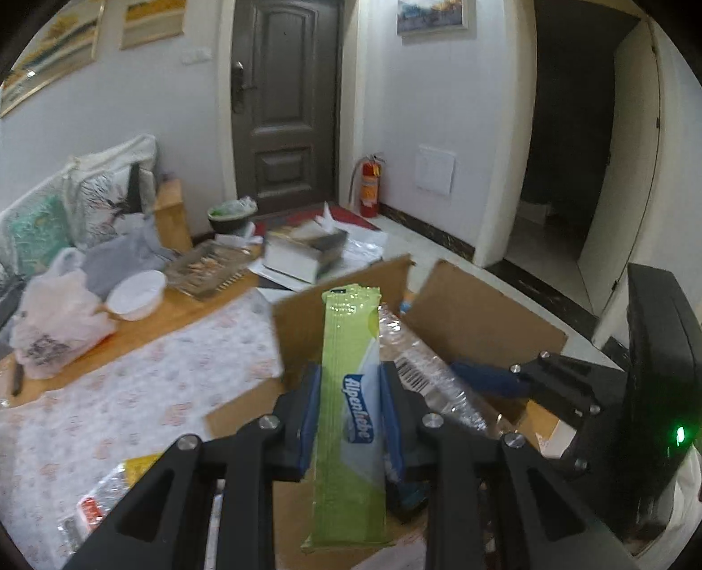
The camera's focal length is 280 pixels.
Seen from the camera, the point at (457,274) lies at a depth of 24.9 cm.
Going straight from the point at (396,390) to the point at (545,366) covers 12.5 cm.
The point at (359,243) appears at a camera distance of 61.4 cm.
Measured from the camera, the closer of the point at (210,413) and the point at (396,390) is the point at (396,390).
